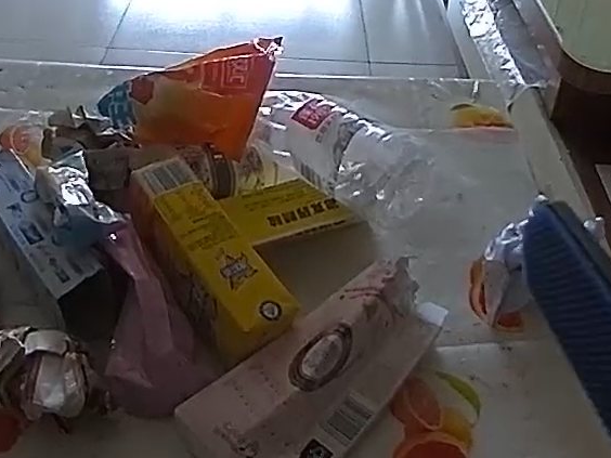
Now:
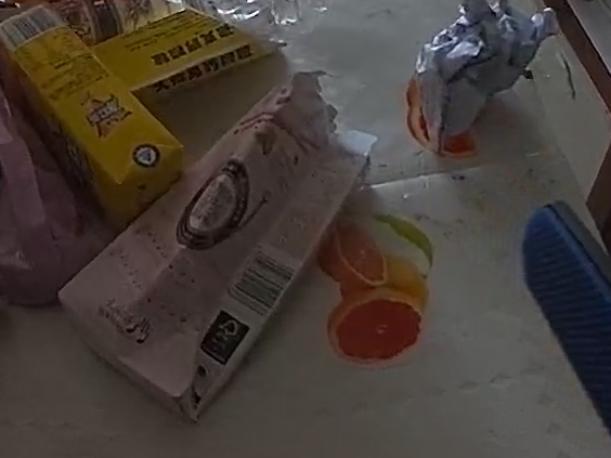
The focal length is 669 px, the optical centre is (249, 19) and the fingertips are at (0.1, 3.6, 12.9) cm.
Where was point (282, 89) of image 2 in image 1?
[385, 269]
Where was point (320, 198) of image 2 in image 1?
[400, 357]
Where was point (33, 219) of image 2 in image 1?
[161, 347]
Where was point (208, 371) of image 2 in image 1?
out of view
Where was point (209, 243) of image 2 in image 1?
[315, 387]
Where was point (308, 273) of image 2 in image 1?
[382, 414]
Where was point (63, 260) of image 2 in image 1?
[182, 383]
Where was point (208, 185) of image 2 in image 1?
[319, 340]
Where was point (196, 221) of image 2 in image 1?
[308, 369]
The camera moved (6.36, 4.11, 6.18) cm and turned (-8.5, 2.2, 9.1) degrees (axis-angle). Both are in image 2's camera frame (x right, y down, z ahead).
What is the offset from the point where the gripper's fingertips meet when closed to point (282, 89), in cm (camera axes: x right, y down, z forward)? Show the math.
Same point in image 1: (385, 269)
Lens distortion: too large to triangulate
Estimated depth ≈ 29.5 cm
Right of the camera = (x - centre x) · depth / focal length = (282 - 249) · 29.5 / 669 = 1.5 cm
Down from the camera = (y - centre y) · depth / focal length = (89 - 19) · 29.5 / 669 = 3.1 cm
Offset = (right, down, depth) - fingertips = (1.5, 3.1, 29.5) - (0.1, 3.6, 12.9) = (1.4, -0.5, 16.6) cm
Would the fingertips close on that exact spot? no
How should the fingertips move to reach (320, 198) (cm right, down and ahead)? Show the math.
Same point in image 1: (400, 357)
Lens distortion: too large to triangulate
Estimated depth ≈ 29.9 cm
Right of the camera ≈ 3.2 cm
Down from the camera ≈ 8.3 cm
Offset = (right, down, depth) - fingertips = (3.2, 8.3, 29.9) - (0.1, 3.6, 12.9) = (3.1, 4.7, 17.0) cm
Would the fingertips close on that exact spot? no
